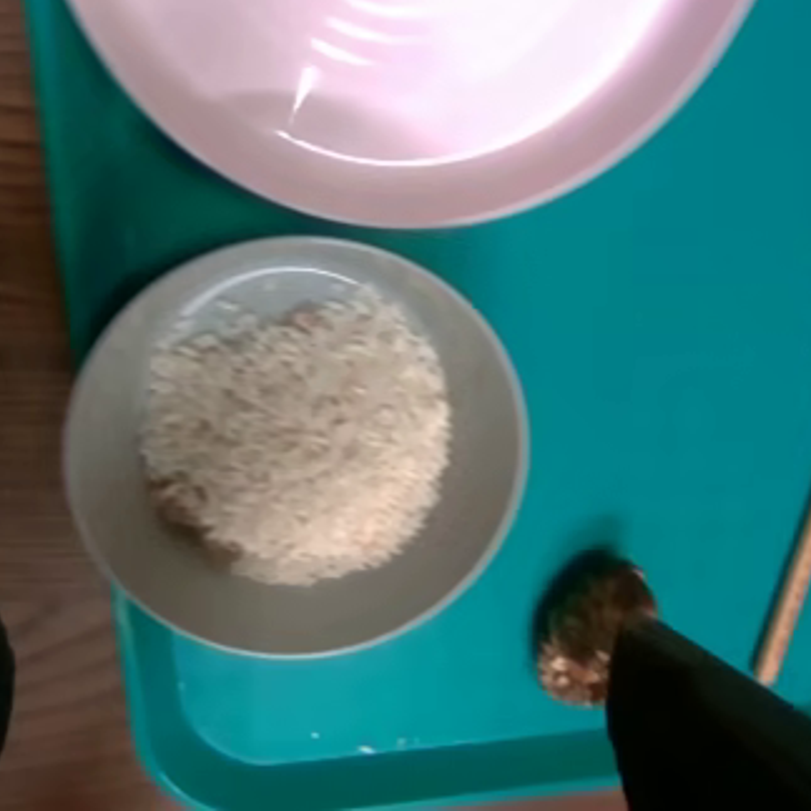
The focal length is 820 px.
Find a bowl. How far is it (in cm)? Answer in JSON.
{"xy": [269, 274], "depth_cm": 23.9}
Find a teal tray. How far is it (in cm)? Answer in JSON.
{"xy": [676, 292], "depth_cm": 25.8}
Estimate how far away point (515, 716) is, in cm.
30.7
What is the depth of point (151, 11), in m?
0.21
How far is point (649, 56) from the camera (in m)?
0.23
